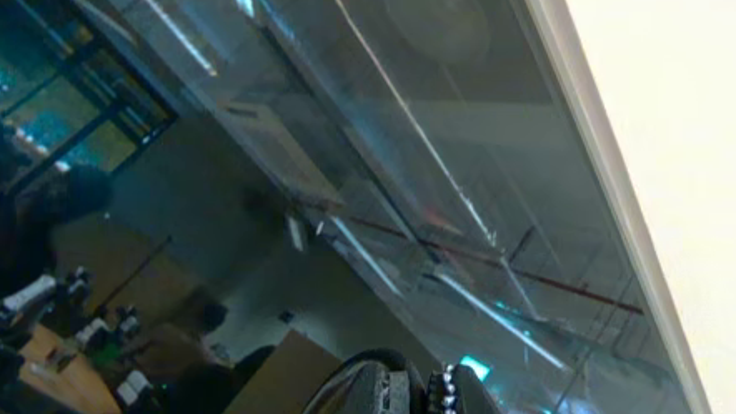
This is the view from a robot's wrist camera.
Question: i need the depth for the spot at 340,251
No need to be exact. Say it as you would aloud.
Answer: three hundred eighty-six centimetres

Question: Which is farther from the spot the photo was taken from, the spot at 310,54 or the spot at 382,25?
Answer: the spot at 310,54

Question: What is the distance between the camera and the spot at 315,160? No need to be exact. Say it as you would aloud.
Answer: three hundred fifty-two centimetres

